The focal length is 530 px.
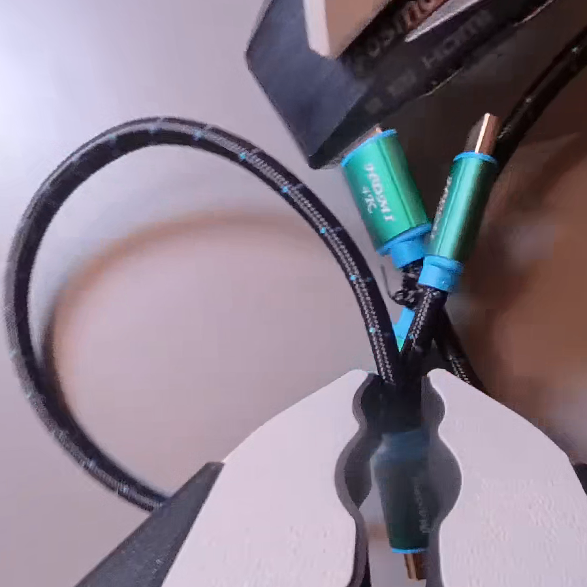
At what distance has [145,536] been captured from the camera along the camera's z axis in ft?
0.262

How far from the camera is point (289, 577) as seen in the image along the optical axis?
0.224 feet

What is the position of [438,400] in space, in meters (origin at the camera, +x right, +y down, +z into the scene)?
(0.031, 0.023, 0.108)

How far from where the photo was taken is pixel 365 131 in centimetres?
15.1

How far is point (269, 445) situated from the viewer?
0.098m

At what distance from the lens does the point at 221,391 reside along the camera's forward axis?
0.181m

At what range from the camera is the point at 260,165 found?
14.6 cm

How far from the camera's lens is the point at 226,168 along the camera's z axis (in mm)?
190

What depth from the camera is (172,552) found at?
0.249 ft

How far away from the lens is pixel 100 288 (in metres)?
0.195

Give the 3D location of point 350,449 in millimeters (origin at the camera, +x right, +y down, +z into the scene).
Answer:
(10, 29, 95)

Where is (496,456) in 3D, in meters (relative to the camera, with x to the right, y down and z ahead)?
(0.037, 0.029, 0.087)

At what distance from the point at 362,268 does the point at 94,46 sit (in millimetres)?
126
